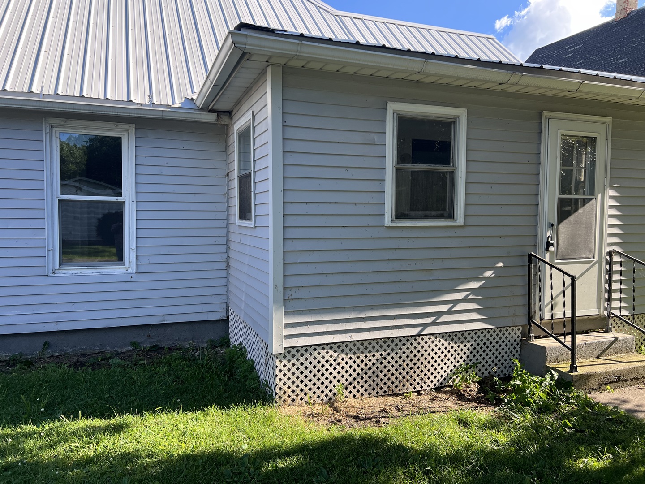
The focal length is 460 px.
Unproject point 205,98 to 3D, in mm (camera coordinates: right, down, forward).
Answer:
(-1373, -1682, 5445)

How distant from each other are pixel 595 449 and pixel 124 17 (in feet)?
27.4

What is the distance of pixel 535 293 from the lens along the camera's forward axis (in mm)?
5363

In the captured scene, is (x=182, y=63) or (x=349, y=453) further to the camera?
(x=182, y=63)

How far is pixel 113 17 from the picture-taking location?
7.35m

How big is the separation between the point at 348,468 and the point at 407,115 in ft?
11.0

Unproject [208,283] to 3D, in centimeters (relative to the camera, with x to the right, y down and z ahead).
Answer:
(-158, 58, 641)

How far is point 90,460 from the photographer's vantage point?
3291mm

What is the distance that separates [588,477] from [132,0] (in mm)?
9009

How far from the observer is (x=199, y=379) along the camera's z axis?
5.02m

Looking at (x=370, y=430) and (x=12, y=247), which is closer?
(x=370, y=430)

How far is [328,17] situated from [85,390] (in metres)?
7.32

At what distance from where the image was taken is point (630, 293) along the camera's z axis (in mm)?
5898

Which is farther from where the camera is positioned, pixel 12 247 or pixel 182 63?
pixel 182 63

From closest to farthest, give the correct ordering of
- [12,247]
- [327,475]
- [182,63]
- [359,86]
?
[327,475], [359,86], [12,247], [182,63]

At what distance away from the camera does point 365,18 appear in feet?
29.1

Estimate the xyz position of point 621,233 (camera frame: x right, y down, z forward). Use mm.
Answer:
(3737, -109, 5809)

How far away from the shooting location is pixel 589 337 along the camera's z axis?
534cm

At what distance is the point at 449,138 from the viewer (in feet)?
16.5

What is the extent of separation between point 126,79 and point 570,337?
20.5 feet

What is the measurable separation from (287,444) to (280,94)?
2999 millimetres

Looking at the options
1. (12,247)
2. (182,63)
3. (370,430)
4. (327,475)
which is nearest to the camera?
(327,475)

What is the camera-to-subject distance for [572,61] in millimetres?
11648
